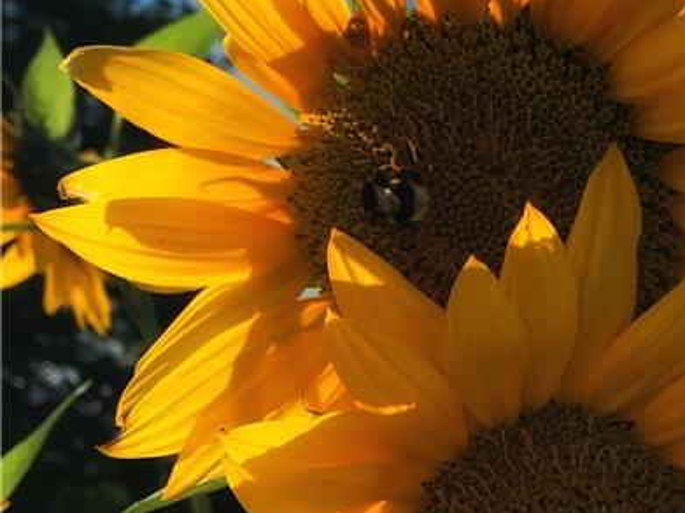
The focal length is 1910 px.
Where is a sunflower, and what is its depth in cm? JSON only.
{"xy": [484, 93], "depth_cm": 50.6}
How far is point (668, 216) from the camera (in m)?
0.51
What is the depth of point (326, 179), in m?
0.52
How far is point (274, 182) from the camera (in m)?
0.52
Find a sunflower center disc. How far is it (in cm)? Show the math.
Position in the image: (466, 151)
Edges: (295, 154), (663, 147)
Apparent span = √((663 − 295)² + (154 − 147)²) = 368 px
True span ≈ 9.8 cm
Distance = focal length × true span ÷ apparent span = 1910 × 9.8 ÷ 368 = 50.9 cm
